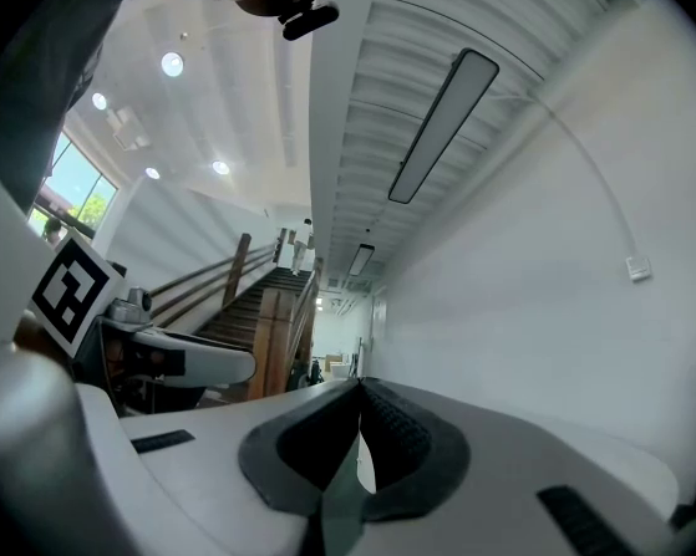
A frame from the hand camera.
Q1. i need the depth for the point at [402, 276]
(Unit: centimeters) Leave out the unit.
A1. 280.3

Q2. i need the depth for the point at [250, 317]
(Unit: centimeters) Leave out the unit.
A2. 263.5

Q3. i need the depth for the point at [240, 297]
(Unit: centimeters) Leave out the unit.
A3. 308.1

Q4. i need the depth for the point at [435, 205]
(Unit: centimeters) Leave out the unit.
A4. 202.3

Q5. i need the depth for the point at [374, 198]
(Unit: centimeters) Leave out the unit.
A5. 209.9

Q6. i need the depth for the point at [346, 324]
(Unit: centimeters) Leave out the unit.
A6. 460.1

